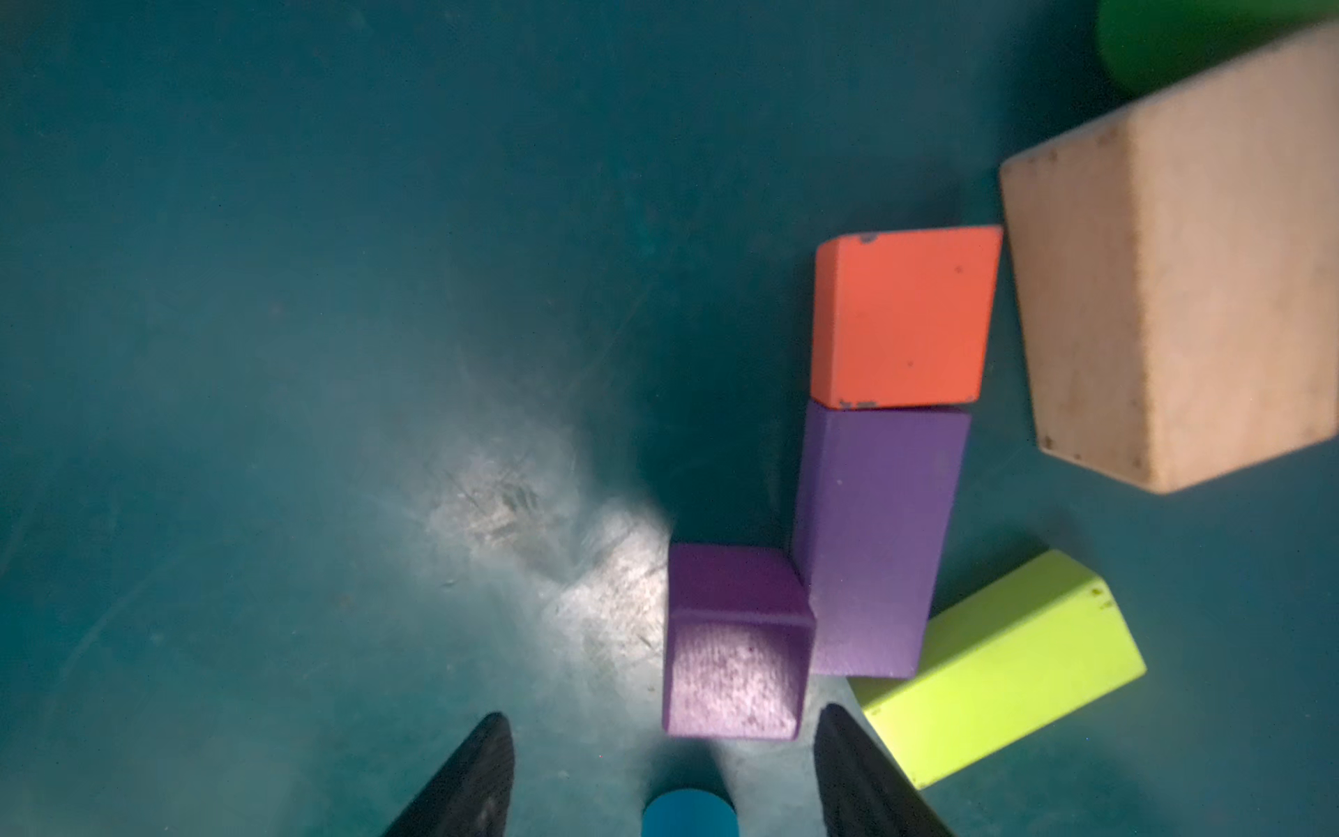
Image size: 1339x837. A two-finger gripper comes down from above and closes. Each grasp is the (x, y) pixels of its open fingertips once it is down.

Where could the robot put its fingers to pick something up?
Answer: [[612, 596], [978, 543]]

